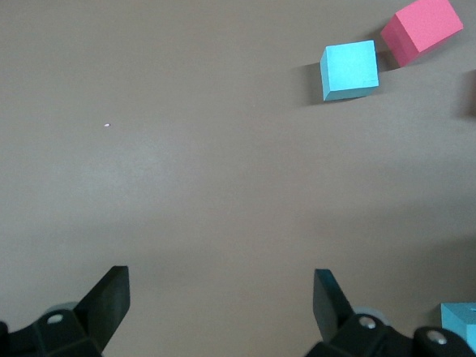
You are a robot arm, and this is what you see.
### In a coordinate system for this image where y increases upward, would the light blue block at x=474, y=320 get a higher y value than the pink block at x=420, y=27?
no

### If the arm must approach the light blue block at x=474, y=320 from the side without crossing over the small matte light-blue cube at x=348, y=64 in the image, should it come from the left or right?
right

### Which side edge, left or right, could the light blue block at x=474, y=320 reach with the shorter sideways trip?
right

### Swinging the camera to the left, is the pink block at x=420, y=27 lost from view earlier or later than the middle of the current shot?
earlier

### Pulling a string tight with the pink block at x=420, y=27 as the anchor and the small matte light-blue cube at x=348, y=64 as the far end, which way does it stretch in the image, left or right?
left

